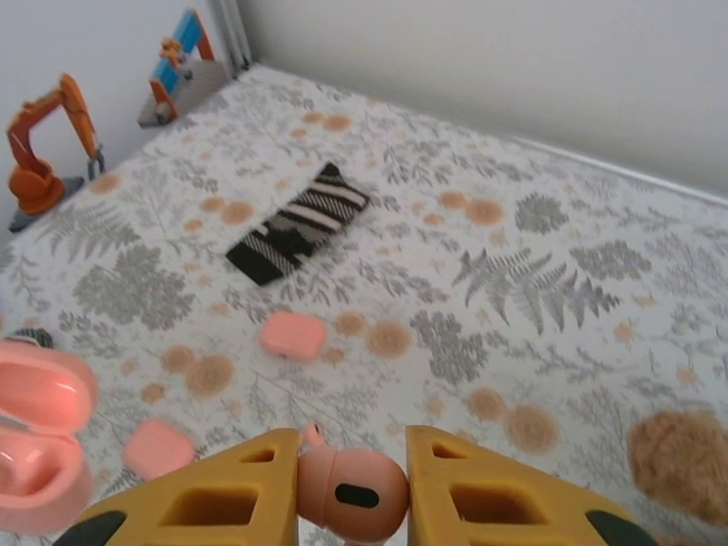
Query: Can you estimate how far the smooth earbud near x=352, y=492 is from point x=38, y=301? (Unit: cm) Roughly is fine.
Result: Close to 61 cm.
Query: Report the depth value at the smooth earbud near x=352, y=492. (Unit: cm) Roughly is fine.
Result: Somewhere near 8 cm.
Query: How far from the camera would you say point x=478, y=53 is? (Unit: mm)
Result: I'd estimate 663 mm.
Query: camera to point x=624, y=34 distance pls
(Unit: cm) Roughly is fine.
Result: Roughly 54 cm from the viewpoint.
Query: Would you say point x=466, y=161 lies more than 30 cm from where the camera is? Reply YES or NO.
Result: YES
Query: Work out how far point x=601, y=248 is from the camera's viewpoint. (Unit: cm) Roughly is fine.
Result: Its depth is about 53 cm.
